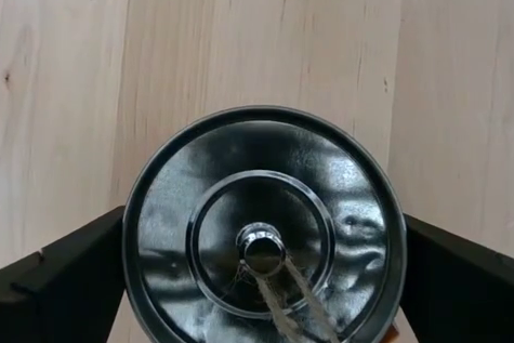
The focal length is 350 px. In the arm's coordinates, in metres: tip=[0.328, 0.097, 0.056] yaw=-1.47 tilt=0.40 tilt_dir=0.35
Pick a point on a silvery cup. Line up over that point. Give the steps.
Silvery cup: pixel (262, 236)
Where the gripper would land: (257, 223)
Error right in the image ≈ 0.001 m
Error up in the image ≈ 0.000 m
Image right, in the arm's axes = (cos(yaw), sin(yaw)) = (cos(-1.47), sin(-1.47)) = (0.101, -0.995)
Image up, in the arm's axes = (-sin(yaw), cos(yaw)) = (0.995, 0.101)
Move = error right × image right + error up × image up = 0.001 × (0.101, -0.995) + 0.000 × (0.995, 0.101) = (0.000, -0.001) m
Target = tip + move = (0.328, 0.097) + (0.000, -0.001) = (0.328, 0.096) m
Distance to move = √(0.000² + (-0.001)²) = 0.001 m
Lined up before moving (within 0.02 m)? 0.001 < 0.02, so yes
